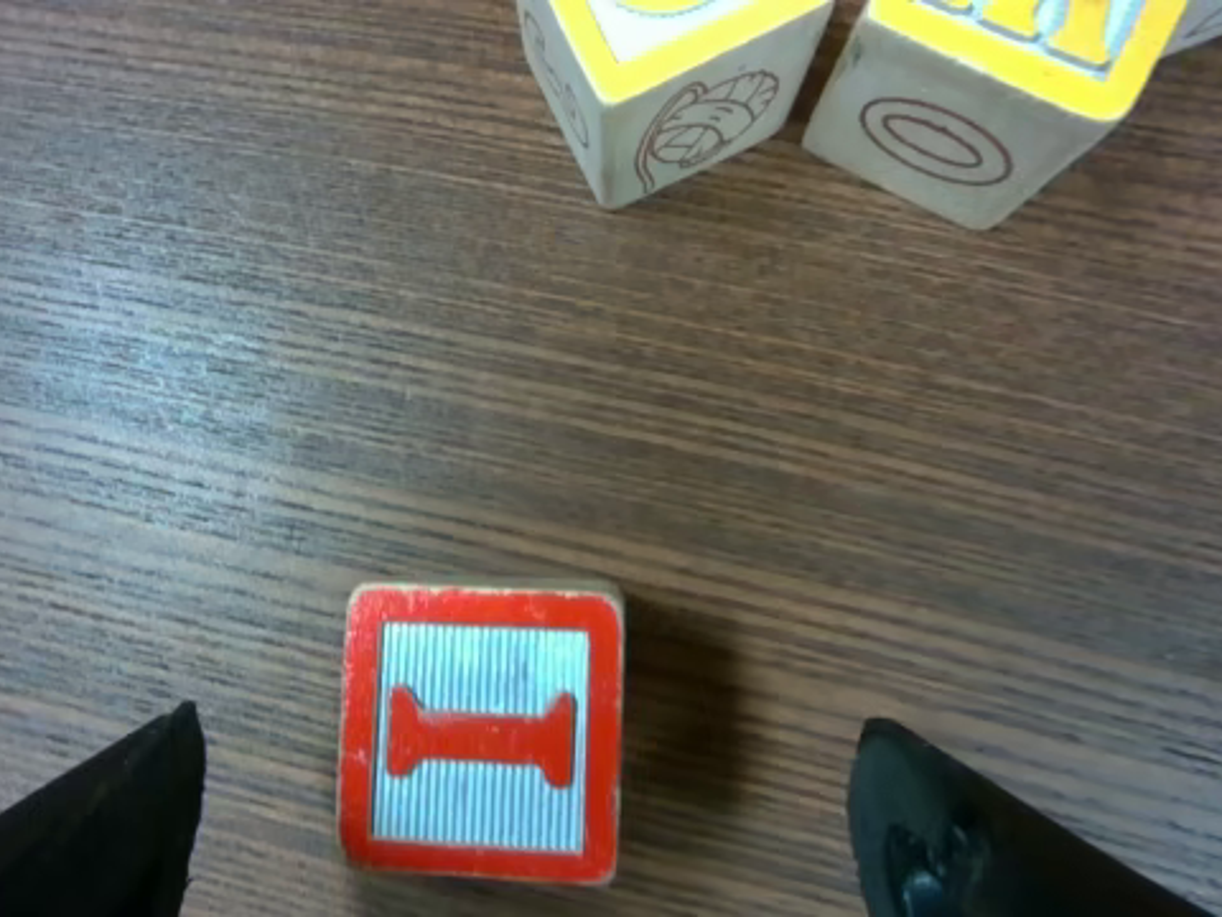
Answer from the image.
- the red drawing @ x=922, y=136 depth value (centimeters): 10
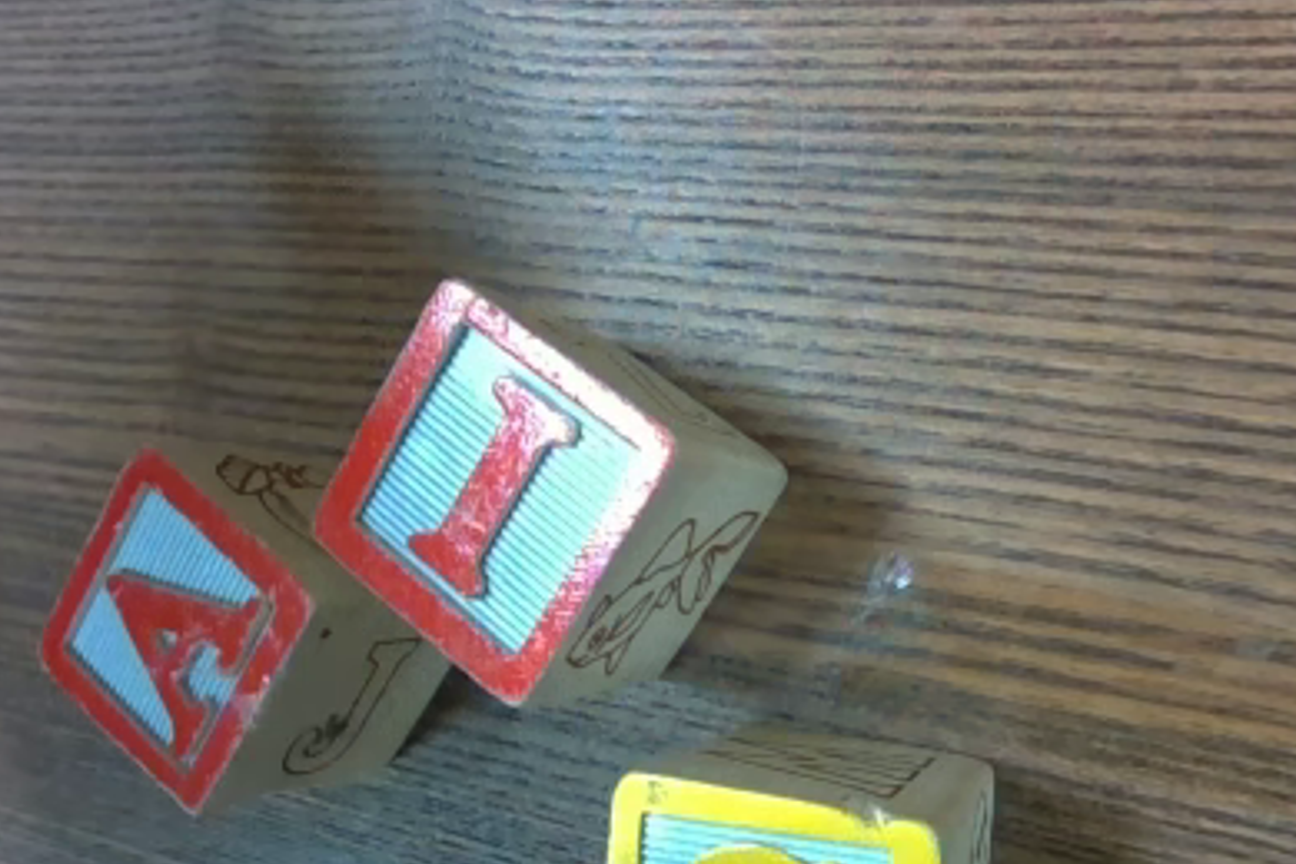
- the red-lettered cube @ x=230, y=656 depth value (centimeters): 11
